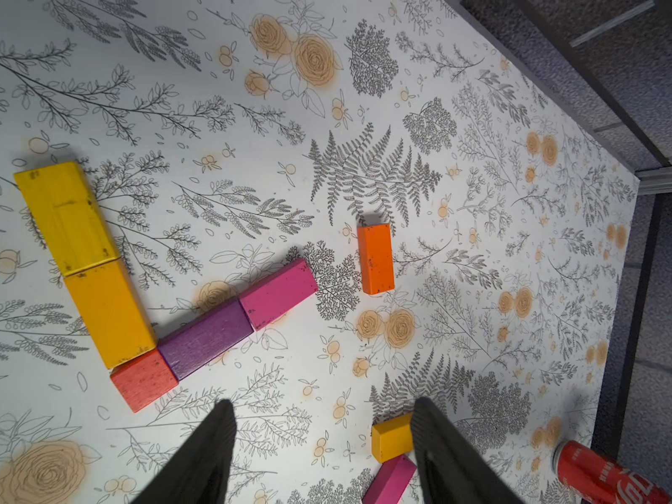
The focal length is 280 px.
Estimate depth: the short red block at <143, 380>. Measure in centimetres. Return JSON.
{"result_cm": 18.2}
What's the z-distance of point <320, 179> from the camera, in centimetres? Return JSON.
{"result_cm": 25.1}
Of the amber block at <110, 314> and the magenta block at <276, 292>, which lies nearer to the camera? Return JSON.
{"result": "amber block"}
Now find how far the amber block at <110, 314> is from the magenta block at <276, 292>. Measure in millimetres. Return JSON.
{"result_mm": 109}
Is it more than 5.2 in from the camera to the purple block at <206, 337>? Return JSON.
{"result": true}
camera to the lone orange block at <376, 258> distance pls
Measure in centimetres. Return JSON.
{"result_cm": 26.6}
